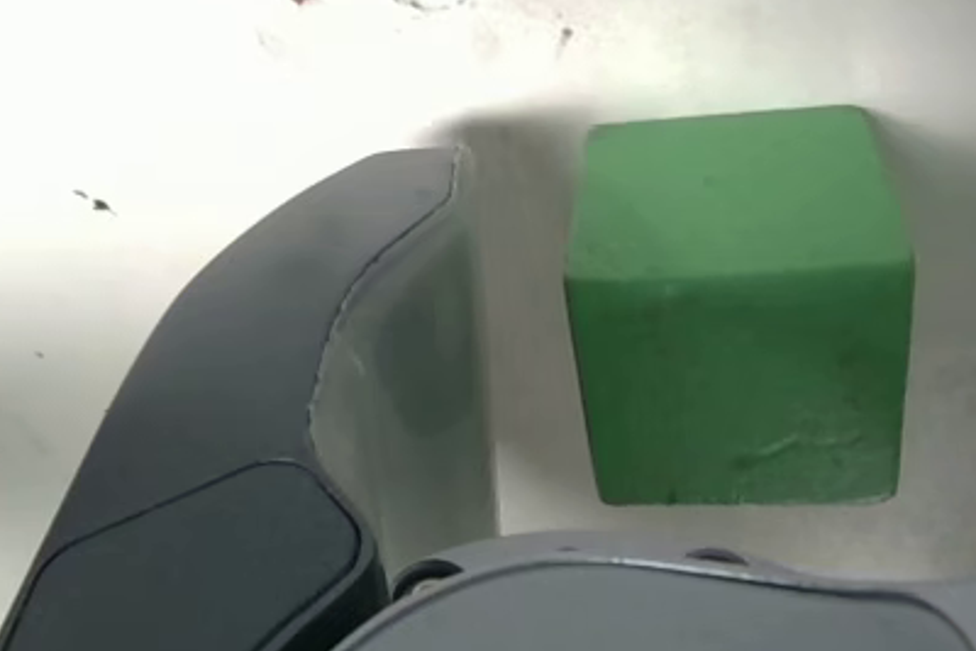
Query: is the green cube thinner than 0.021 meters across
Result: no
